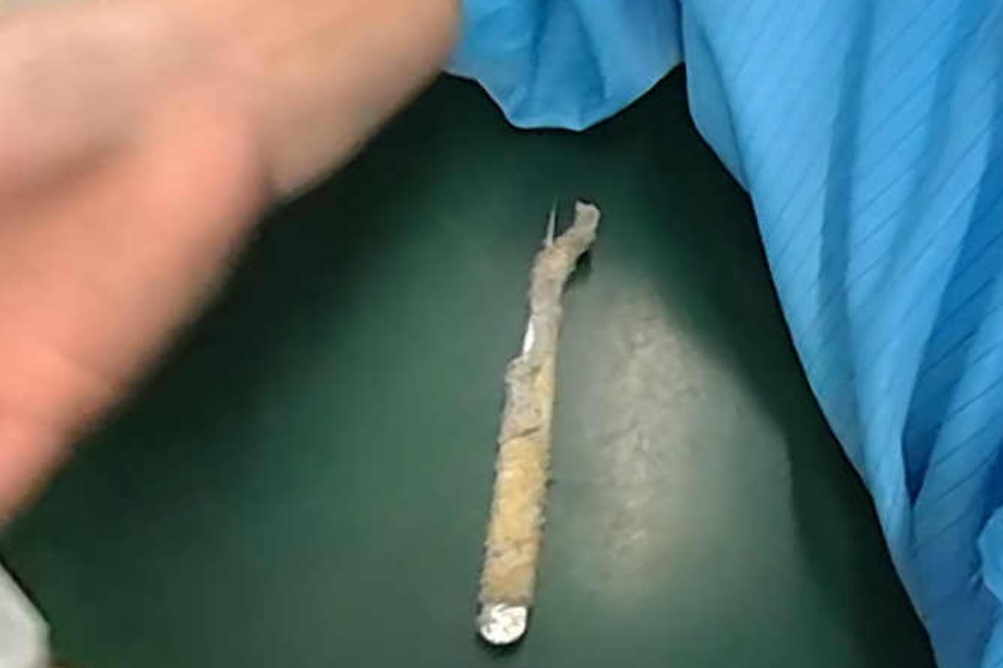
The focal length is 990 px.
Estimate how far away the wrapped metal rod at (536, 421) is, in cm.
26.9
